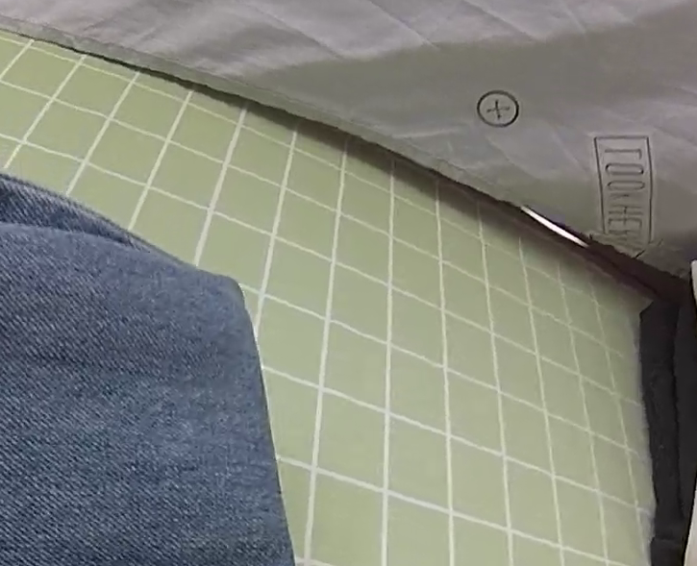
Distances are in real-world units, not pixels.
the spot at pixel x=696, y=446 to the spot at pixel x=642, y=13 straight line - 28.6cm
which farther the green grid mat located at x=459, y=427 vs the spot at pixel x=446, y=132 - The spot at pixel x=446, y=132
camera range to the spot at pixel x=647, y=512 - 42.3cm
